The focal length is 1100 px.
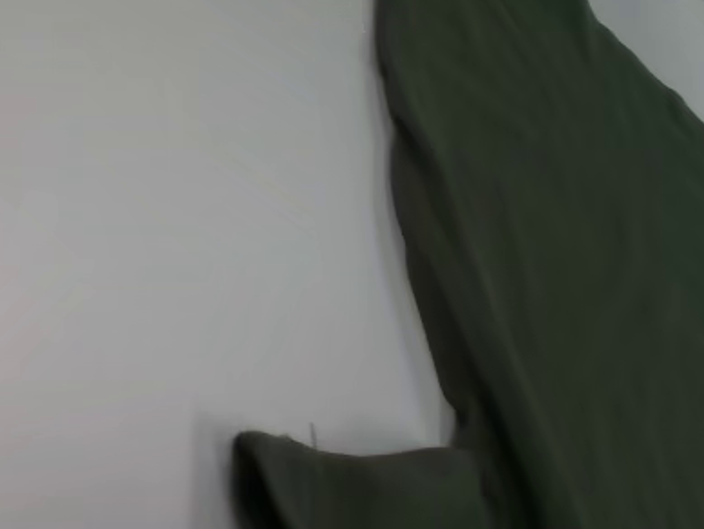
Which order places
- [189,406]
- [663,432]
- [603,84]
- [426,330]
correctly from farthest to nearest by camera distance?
1. [603,84]
2. [663,432]
3. [426,330]
4. [189,406]

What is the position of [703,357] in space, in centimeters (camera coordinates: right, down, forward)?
(15.0, 4.0, 48.3)

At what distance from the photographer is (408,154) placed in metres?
0.374

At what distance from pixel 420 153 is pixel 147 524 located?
20.2 centimetres

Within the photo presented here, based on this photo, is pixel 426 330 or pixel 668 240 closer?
pixel 426 330

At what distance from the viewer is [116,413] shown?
217mm

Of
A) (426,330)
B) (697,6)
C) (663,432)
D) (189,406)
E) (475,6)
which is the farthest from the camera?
(697,6)

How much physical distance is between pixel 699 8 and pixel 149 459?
33.06 inches

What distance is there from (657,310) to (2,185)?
32.3 cm

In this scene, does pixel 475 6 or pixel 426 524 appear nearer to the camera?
pixel 426 524

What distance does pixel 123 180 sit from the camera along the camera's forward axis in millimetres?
257

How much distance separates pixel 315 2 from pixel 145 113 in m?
0.133

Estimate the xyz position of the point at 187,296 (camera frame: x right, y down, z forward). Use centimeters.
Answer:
(-3.8, 0.7, 25.2)

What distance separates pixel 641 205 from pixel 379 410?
0.960ft

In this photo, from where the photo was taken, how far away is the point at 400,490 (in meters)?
0.271

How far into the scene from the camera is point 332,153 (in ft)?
1.120

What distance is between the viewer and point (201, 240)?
0.267 metres

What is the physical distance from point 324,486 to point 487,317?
0.104 metres

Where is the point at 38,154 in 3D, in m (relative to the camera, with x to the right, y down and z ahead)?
(-0.069, -0.024, 0.239)

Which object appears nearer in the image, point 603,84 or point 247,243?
point 247,243

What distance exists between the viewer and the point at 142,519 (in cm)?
20.8

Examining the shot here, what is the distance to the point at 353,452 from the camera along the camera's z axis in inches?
10.51

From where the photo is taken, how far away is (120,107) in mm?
270
